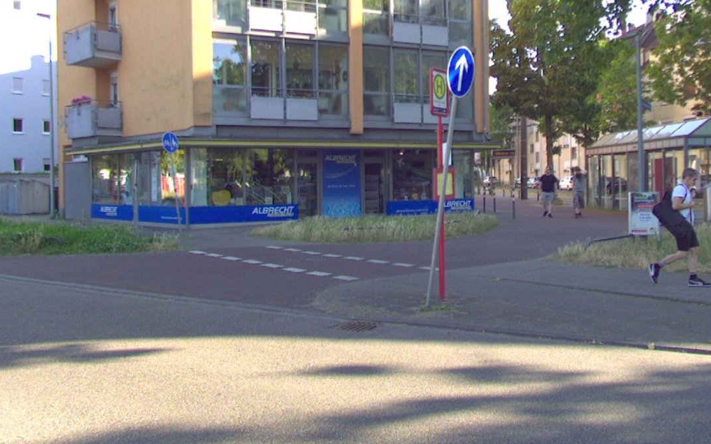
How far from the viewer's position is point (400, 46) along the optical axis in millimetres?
22379

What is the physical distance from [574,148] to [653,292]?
68.7m

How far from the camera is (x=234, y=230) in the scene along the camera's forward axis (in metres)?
21.0

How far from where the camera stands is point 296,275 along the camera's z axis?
1181cm

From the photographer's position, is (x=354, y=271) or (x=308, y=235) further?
(x=308, y=235)

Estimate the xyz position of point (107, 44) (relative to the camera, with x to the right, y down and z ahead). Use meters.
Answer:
(-9.00, -6.27, 23.67)

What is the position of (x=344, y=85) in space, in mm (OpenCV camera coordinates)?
(-383, -4553, 22253)

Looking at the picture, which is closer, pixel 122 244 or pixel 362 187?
pixel 122 244

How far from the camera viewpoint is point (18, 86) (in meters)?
46.0

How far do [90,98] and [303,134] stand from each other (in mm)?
10202

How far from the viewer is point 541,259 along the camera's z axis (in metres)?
13.1

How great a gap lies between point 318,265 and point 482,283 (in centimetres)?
380

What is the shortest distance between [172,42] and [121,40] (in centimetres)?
370

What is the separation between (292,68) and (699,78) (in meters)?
30.1

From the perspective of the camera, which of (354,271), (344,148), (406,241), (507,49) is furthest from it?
(507,49)

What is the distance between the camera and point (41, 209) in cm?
3263

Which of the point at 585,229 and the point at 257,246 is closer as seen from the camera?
the point at 257,246

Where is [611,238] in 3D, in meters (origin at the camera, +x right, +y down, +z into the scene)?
(6.26, 0.40, 15.97)

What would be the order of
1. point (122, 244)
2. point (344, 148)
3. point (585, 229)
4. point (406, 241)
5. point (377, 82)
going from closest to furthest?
point (122, 244)
point (406, 241)
point (585, 229)
point (344, 148)
point (377, 82)

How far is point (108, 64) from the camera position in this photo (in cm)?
2445

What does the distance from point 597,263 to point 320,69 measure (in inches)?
531

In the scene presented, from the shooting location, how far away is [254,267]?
12.7 m

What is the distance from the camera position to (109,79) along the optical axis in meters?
26.1
